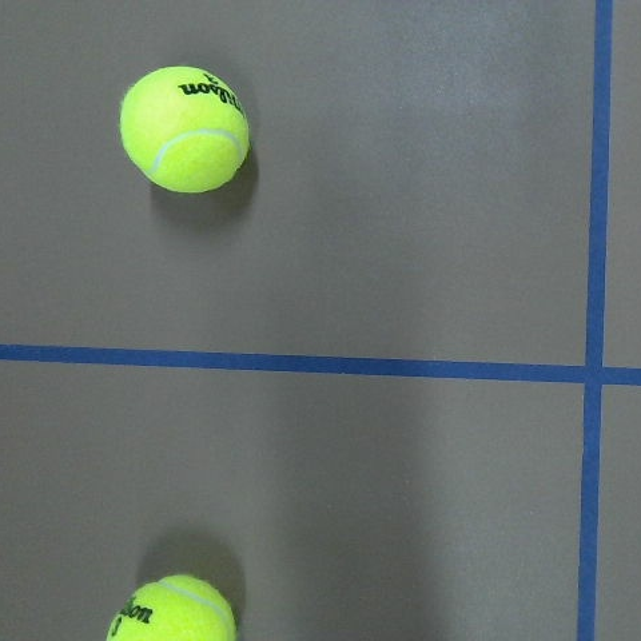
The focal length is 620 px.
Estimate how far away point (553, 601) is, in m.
0.365
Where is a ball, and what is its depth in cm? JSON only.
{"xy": [183, 123], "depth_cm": 32.4}
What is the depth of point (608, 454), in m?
0.364
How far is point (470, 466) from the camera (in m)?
0.370
